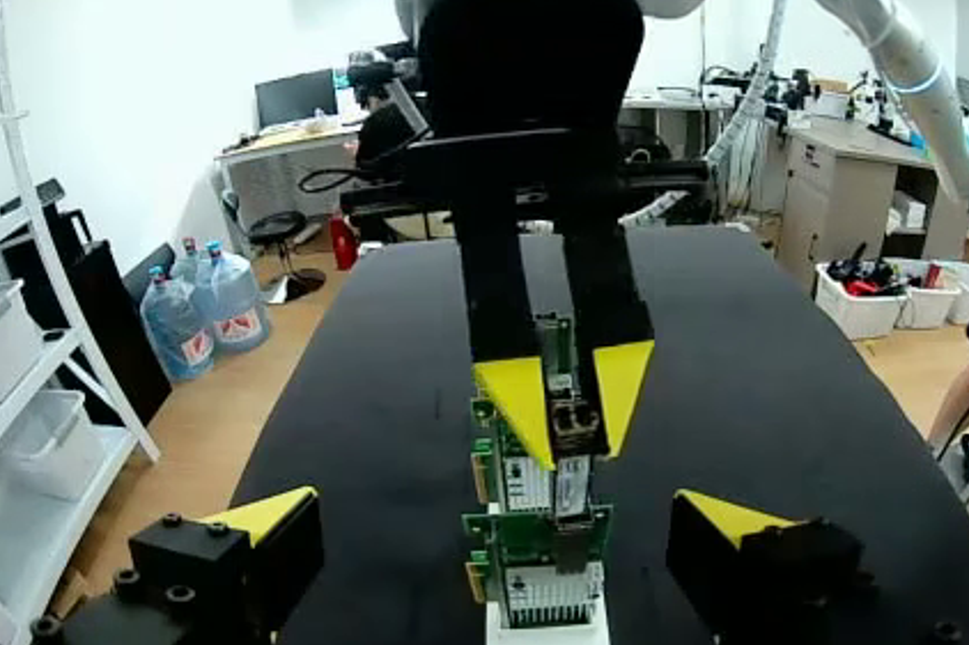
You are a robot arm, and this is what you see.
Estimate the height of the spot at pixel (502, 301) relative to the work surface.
approximately 24 cm
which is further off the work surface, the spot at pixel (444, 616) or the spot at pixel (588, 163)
the spot at pixel (588, 163)
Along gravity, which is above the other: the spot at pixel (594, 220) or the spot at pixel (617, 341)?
the spot at pixel (594, 220)
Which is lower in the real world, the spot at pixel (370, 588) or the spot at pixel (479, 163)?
the spot at pixel (370, 588)
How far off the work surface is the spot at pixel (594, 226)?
approximately 25 cm
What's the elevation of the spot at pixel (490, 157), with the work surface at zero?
approximately 28 cm
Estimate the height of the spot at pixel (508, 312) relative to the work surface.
approximately 23 cm
